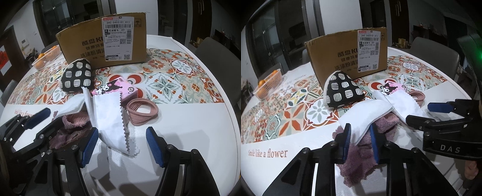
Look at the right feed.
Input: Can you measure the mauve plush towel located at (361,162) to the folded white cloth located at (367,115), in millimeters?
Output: 68 millimeters
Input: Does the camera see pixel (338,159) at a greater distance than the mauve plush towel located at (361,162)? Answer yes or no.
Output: No
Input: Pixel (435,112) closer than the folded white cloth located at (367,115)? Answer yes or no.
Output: No
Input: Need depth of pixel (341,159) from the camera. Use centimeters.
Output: 6.5 centimeters
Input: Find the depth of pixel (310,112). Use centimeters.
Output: 20.3 centimeters
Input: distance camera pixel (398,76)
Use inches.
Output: 10.8 inches
